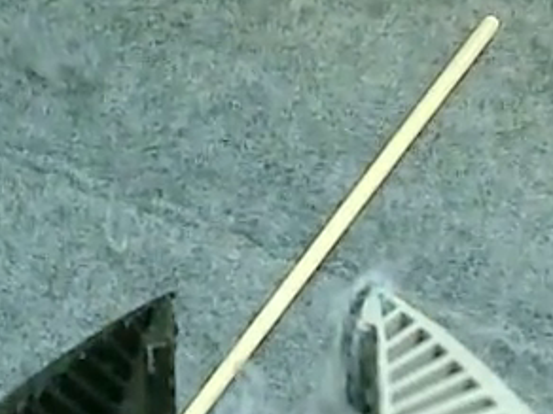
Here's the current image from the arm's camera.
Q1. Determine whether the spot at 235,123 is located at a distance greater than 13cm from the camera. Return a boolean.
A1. True

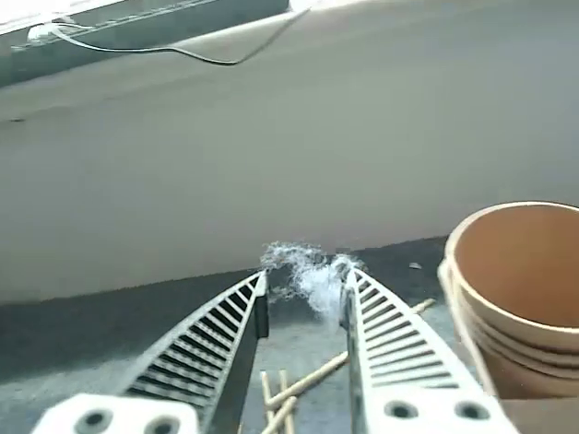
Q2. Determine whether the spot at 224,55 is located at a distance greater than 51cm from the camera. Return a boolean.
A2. False

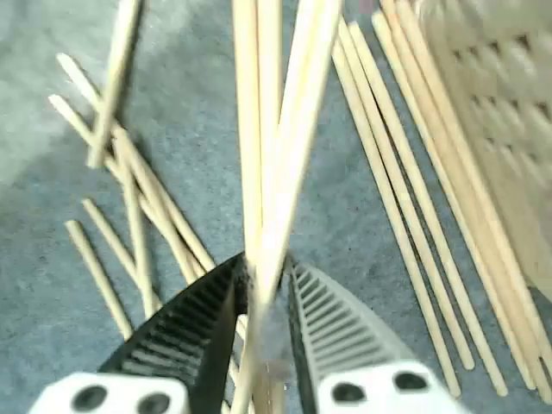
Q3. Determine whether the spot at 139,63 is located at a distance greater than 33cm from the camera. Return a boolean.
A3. False

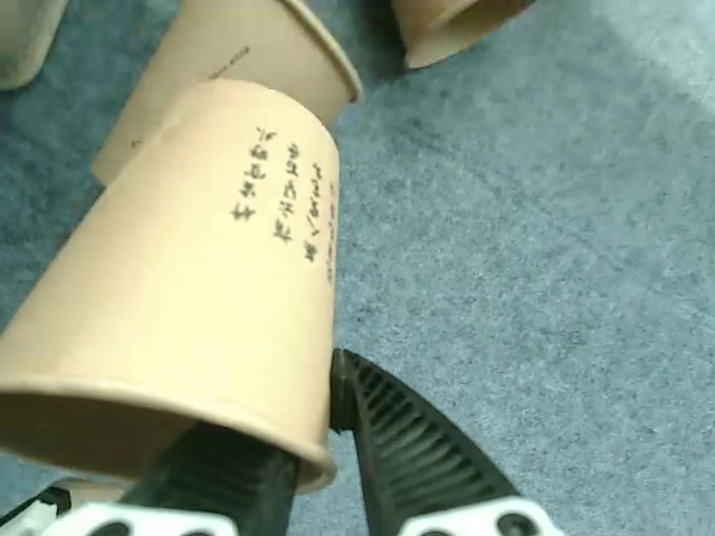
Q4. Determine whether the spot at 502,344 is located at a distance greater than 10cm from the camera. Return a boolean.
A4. True

